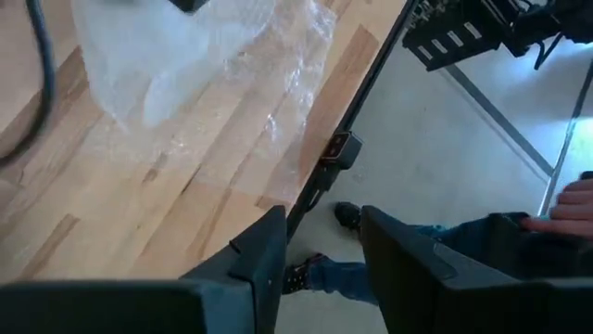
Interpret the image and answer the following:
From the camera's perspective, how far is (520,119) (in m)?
1.825

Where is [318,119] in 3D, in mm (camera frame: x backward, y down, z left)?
(-443, -75, -28)

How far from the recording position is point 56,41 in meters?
0.321

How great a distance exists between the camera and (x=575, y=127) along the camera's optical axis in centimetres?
206.0

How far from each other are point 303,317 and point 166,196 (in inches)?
43.63

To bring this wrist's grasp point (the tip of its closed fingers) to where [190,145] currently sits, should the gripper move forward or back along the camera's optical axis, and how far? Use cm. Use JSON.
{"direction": "forward", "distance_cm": 26.3}

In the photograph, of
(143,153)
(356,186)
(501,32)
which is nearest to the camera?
(143,153)

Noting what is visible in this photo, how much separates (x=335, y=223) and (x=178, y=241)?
104.0 cm

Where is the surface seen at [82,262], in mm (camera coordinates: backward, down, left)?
(-326, 101, 237)

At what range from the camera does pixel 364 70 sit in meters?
0.478

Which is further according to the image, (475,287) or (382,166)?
(382,166)

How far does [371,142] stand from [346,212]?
0.350 meters

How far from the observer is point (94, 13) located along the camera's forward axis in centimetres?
33.5

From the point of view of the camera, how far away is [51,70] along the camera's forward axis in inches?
12.53

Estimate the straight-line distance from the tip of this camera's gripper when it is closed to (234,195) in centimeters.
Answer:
30.0

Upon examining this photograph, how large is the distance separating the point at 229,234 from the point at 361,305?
120.3 centimetres

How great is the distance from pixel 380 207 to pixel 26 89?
132.8 centimetres

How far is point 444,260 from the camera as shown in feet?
0.218

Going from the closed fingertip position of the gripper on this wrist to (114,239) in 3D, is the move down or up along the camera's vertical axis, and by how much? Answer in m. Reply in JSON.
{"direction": "down", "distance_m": 0.060}

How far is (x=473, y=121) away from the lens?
166.8cm

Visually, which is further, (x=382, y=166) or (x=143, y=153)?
(x=382, y=166)

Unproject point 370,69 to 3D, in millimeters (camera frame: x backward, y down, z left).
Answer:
(-483, -162, -115)

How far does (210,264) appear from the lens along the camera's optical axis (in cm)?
6.4

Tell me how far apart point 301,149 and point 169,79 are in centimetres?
19.4

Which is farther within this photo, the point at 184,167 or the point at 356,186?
the point at 356,186

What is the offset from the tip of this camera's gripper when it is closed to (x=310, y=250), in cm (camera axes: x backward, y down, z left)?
(-118.8, 33.1, -4.1)

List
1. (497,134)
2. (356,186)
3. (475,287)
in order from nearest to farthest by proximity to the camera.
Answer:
1. (475,287)
2. (356,186)
3. (497,134)
